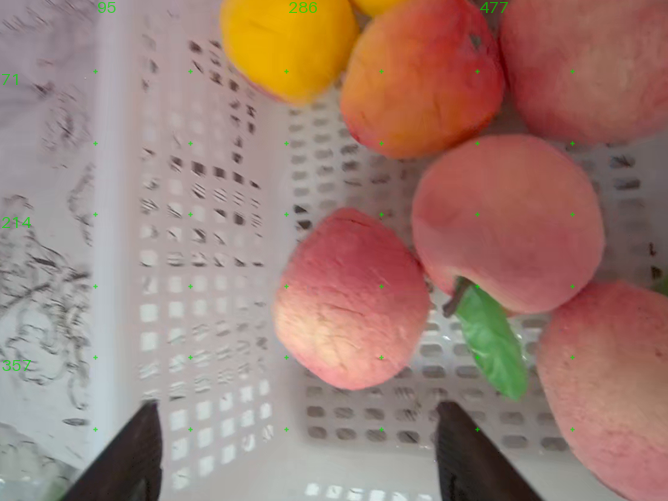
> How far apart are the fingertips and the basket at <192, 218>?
11.4 cm
